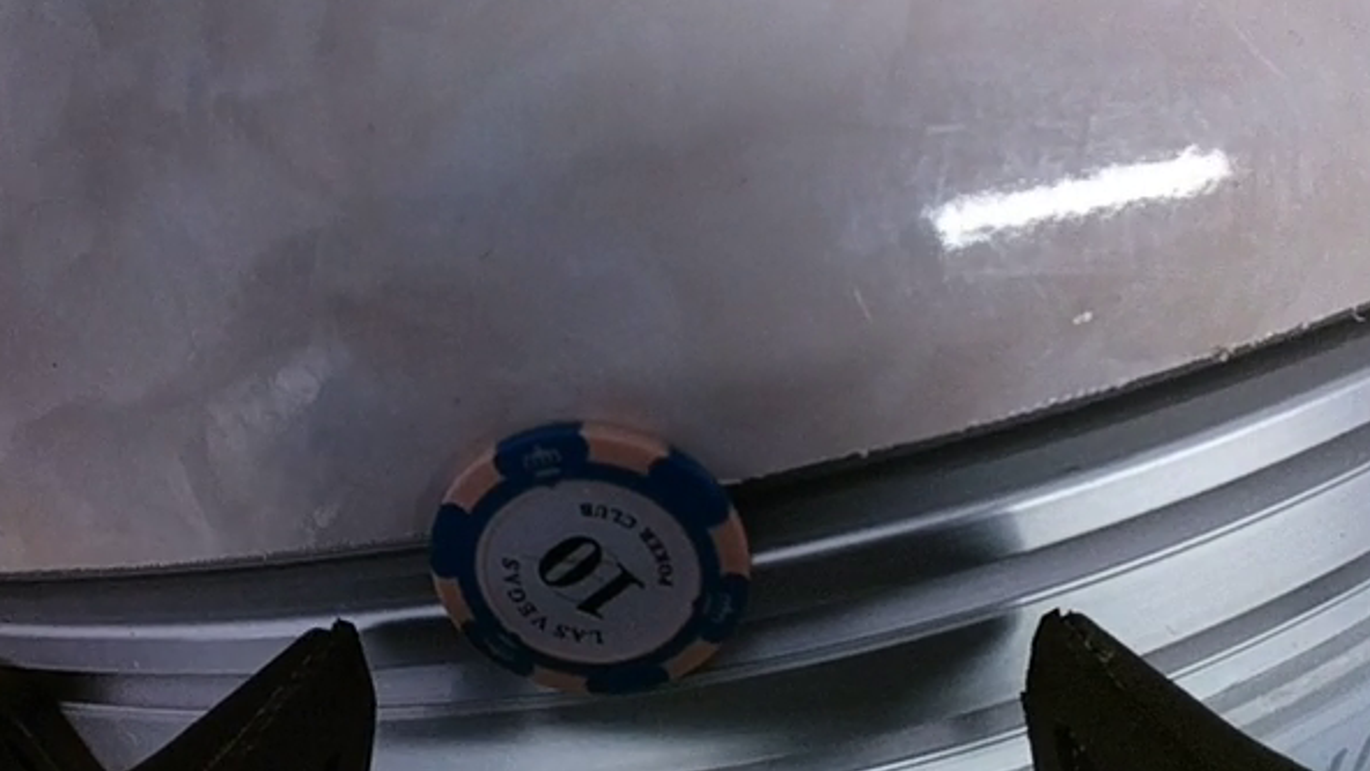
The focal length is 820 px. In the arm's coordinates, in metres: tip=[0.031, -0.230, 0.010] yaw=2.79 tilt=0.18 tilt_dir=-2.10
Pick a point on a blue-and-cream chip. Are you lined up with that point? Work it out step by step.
Blue-and-cream chip: at (593, 556)
Going straight down, the gripper lands at: (694, 650)
Error right in the picture ≈ -0.013 m
Error up in the picture ≈ 0.014 m
Picture right, in the arm's axes = (cos(yaw), sin(yaw)) = (cos(2.79), sin(2.79)) = (-0.939, 0.344)
Picture up, in the arm's axes = (-sin(yaw), cos(yaw)) = (-0.344, -0.939)
Move = error right × picture right + error up × picture up = -0.013 × (-0.939, 0.344) + 0.014 × (-0.344, -0.939) = (0.007, -0.018) m
Target = tip + move = (0.031, -0.230) + (0.007, -0.018) = (0.038, -0.248) m
Distance to move = √(0.007² + (-0.018)²) = 0.019 m
Lined up (within 0.02 m)? 0.019 < 0.02, so yes
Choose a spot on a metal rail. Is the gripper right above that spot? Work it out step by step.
Metal rail: at (1054, 526)
Going straight down, the gripper lands at: (694, 650)
Error right in the picture ≈ 0.048 m
Error up in the picture ≈ 0.013 m
Picture right, in the arm's axes = (cos(yaw), sin(yaw)) = (cos(2.79), sin(2.79)) = (-0.939, 0.344)
Picture up, in the arm's axes = (-sin(yaw), cos(yaw)) = (-0.344, -0.939)
Move = error right × picture right + error up × picture up = 0.048 × (-0.939, 0.344) + 0.013 × (-0.344, -0.939) = (-0.050, 0.004) m
Target = tip + move = (0.031, -0.230) + (-0.050, 0.004) = (-0.019, -0.226) m
Distance to move = √((-0.050)² + 0.004²) = 0.050 m
Lined up (within 0.02 m)? 0.050 ≥ 0.02, so no
